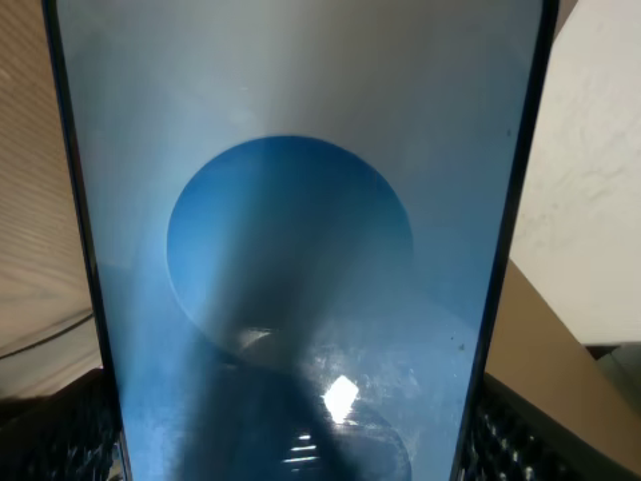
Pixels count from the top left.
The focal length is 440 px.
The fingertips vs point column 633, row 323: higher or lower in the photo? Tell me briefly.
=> In the photo, the fingertips appear lower than point column 633, row 323.
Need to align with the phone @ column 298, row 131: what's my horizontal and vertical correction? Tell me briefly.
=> Shift it 2 mm to the right and 57 mm up.
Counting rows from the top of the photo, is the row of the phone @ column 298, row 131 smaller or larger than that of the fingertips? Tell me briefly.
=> The row number is smaller for the phone @ column 298, row 131.
